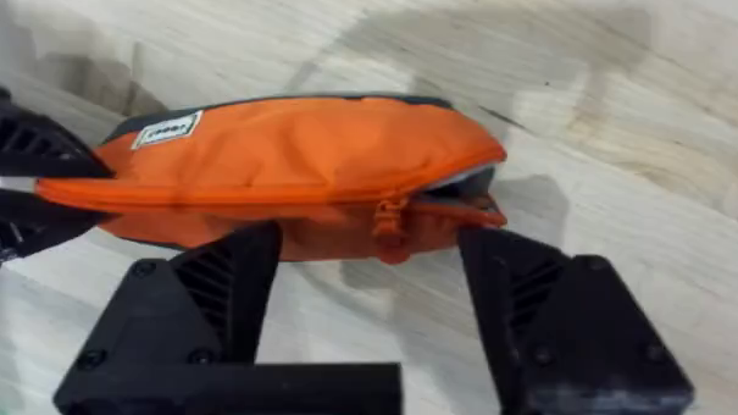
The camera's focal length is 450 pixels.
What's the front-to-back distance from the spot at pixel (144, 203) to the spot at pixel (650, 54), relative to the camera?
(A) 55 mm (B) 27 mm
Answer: (A)
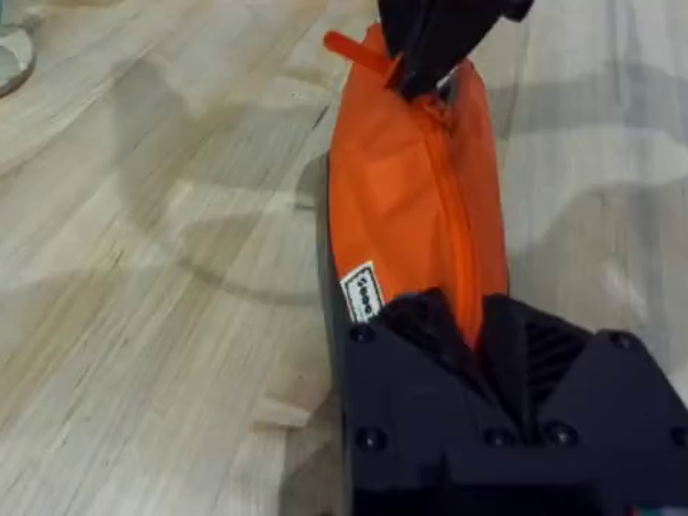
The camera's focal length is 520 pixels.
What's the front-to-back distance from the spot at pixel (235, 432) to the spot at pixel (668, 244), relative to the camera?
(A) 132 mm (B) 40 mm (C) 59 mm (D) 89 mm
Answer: (A)
